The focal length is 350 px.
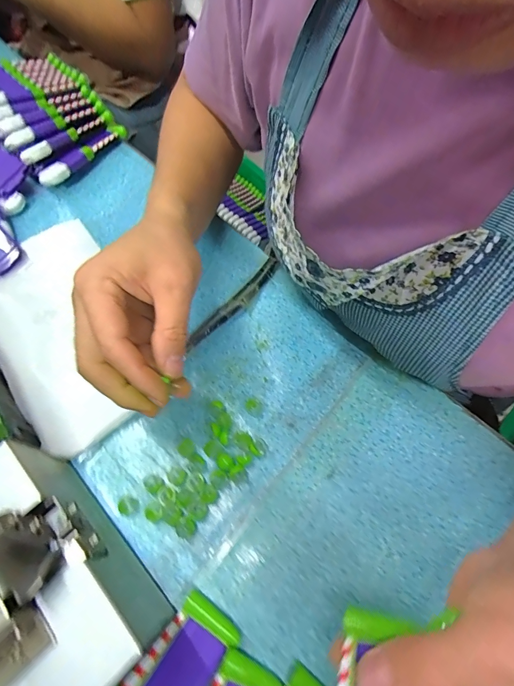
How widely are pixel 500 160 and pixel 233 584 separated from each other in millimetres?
275

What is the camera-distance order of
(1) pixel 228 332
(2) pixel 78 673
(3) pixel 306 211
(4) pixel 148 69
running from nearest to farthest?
(2) pixel 78 673
(3) pixel 306 211
(1) pixel 228 332
(4) pixel 148 69

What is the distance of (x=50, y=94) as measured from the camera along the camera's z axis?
0.410 meters

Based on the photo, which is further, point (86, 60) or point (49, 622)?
point (86, 60)

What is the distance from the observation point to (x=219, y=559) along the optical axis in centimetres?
22.8

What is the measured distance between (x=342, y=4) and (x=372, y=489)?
0.945 feet

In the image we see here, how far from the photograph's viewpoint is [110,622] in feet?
0.499

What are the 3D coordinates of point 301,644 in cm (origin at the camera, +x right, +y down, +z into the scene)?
(2.7, 18.3, 21.2)

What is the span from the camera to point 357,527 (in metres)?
0.242

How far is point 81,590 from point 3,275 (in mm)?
288

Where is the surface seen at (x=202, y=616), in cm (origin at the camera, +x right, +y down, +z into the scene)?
(-3.2, 16.2, 20.6)

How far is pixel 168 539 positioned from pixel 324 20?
1.042 ft

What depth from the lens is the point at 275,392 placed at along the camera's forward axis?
0.283 meters

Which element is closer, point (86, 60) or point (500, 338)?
point (500, 338)

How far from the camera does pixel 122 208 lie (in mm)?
372

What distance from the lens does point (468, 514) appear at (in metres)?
0.248

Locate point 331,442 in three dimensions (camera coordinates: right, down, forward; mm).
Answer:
(57, 77, 268)

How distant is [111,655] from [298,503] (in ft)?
0.450

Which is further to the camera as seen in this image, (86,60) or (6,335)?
(86,60)

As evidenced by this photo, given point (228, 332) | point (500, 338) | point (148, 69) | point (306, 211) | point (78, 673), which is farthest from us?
point (148, 69)

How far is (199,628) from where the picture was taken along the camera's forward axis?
0.203 m

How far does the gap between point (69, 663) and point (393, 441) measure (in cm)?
23.0

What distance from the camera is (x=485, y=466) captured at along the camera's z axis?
264 mm
